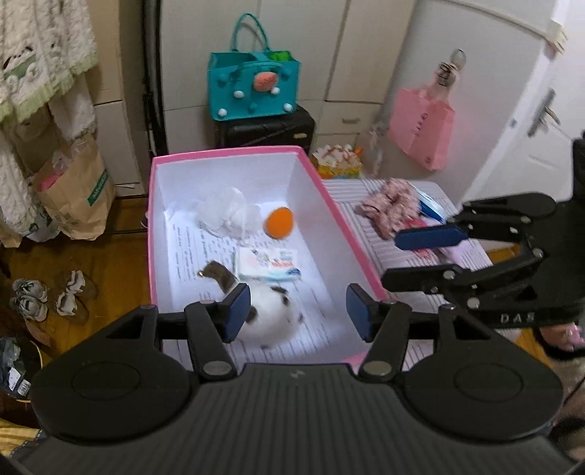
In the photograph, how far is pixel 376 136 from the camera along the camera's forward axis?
129.9 cm

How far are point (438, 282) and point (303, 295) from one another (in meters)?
0.224

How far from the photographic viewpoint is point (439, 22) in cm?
80.2

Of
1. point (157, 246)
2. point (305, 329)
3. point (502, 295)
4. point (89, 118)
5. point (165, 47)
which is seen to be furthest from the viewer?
point (89, 118)

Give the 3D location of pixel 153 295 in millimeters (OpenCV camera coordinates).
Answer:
(-119, 58, 202)

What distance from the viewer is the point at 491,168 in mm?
820

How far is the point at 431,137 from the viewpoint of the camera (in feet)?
3.082

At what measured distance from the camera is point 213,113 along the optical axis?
0.814 metres

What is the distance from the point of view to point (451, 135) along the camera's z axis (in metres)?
0.907

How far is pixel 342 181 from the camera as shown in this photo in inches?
20.85

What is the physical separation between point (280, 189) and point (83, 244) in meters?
1.166

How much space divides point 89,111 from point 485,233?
1.240m

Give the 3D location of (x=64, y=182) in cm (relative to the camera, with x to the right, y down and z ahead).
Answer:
(-78.4, -14.5, 66.9)

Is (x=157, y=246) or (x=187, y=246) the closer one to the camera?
(x=157, y=246)

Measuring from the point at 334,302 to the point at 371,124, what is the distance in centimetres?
125.8

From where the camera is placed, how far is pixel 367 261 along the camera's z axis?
0.270 meters

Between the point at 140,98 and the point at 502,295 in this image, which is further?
the point at 140,98

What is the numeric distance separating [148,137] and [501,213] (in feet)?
4.509

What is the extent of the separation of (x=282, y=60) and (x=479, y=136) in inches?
30.01

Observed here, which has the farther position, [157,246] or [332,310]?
[332,310]

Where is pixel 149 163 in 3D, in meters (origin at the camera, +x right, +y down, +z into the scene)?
(-0.757, -0.324, 1.253)

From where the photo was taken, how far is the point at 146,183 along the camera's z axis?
126.9 cm

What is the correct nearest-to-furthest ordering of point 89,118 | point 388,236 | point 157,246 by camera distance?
point 157,246
point 388,236
point 89,118
